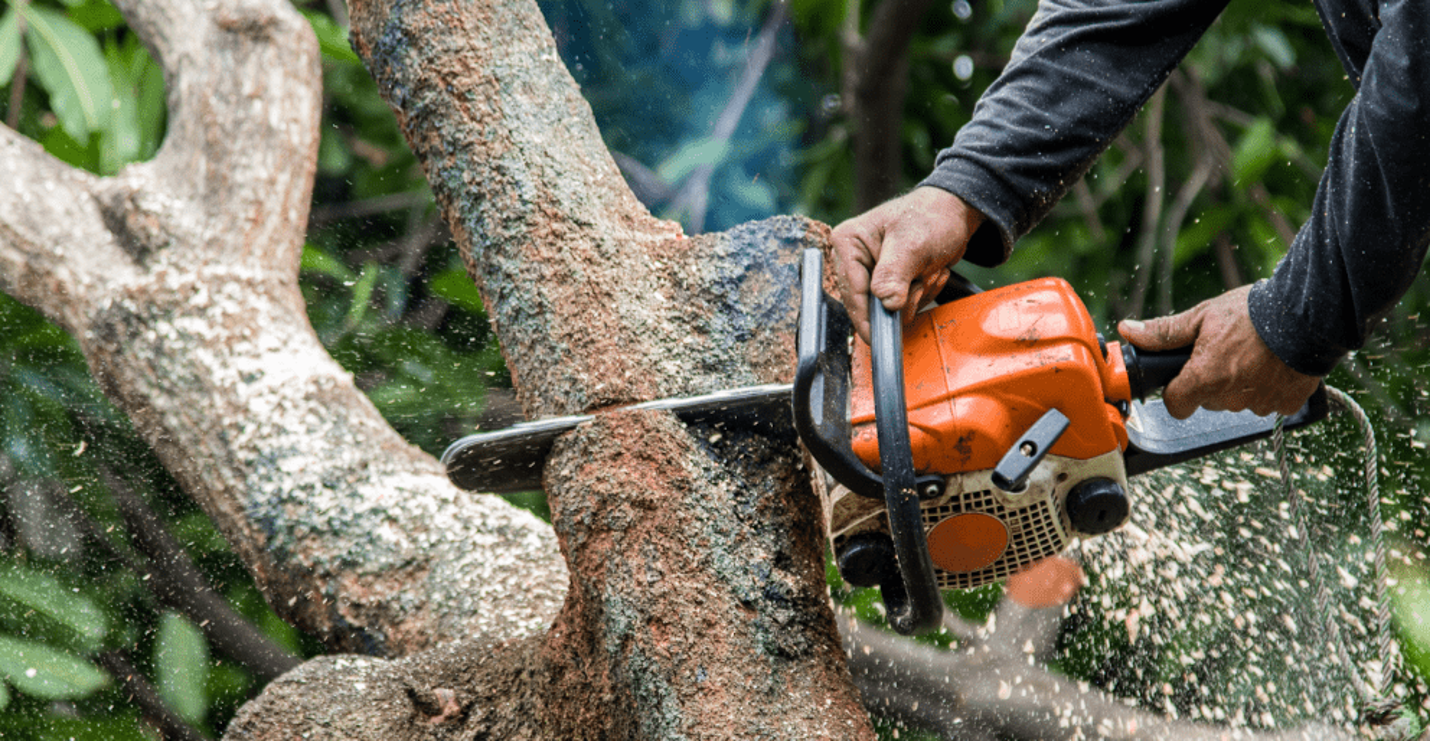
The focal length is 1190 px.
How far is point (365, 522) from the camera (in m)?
1.176
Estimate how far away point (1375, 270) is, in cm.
81.4
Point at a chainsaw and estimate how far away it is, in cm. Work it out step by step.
Position in the image: (947, 430)
Edges: (443, 459), (1322, 415)
Span in pixels = sqrt((1322 - 443)^2 + (459 - 415)^2) = 880 px
Physical span: about 67.0 cm
Depth = focal length * physical span / span in pixels = 1190 * 67.0 / 880 = 90.6 cm
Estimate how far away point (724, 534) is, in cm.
88.1
